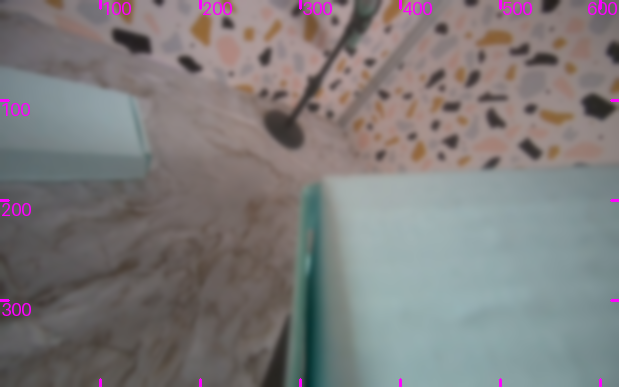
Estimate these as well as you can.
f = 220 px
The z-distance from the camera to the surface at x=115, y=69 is 35.5 cm.
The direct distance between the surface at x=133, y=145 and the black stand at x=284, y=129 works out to 33.3 cm.
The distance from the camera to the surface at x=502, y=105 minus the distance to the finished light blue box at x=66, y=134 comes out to 35.6 cm.
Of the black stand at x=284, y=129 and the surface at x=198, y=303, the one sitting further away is the black stand at x=284, y=129.
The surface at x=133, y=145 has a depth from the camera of 26.4 cm.
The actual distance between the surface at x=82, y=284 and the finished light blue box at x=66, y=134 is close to 14.5 cm.
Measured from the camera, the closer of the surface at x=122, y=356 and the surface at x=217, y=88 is the surface at x=122, y=356.
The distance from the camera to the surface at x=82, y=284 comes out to 20.7 cm.
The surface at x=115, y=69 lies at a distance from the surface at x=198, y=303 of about 37.7 cm.
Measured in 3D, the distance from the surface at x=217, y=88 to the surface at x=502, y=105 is 73.3 cm.
